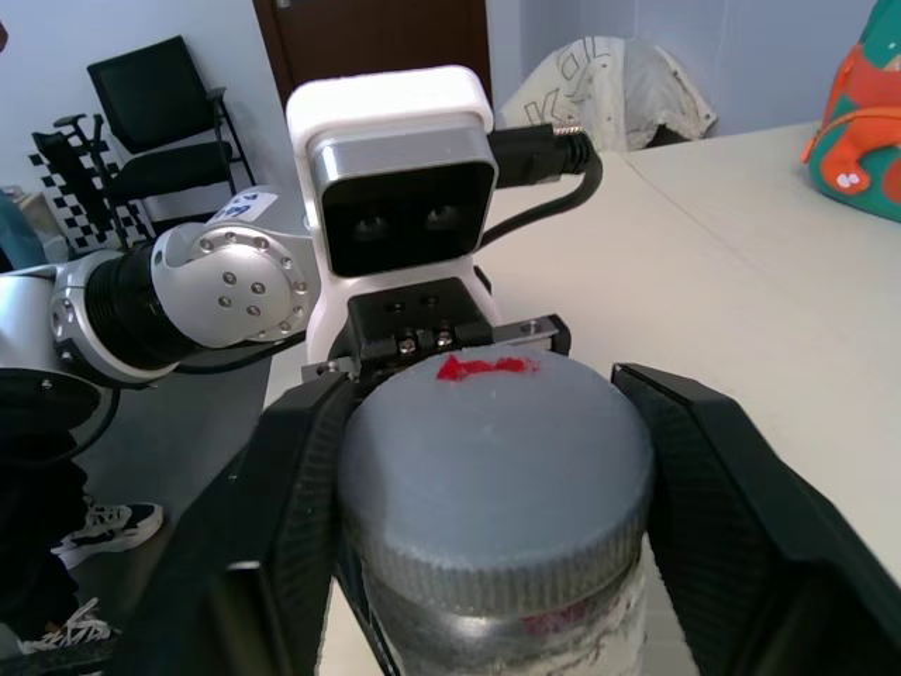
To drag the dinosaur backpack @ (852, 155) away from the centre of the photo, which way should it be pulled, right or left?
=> Right
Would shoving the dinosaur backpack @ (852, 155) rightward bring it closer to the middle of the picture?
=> No
